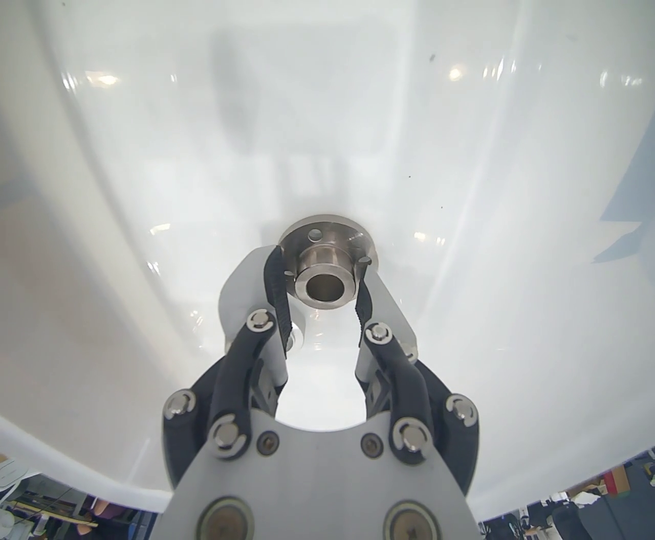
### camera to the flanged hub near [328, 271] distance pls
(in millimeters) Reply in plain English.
Depth: 119mm.

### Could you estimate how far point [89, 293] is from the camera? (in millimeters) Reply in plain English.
The camera is 141mm from point [89, 293].

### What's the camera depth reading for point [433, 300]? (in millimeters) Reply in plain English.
The depth is 158mm.

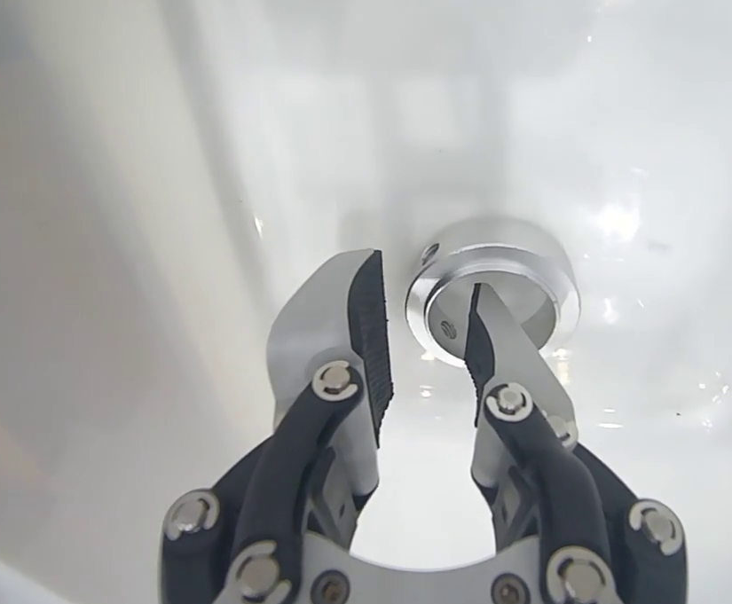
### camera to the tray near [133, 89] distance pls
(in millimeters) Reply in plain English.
Depth: 108mm.

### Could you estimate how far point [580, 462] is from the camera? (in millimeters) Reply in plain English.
The camera is 73mm from point [580, 462].

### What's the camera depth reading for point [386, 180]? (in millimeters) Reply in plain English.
The depth is 112mm.

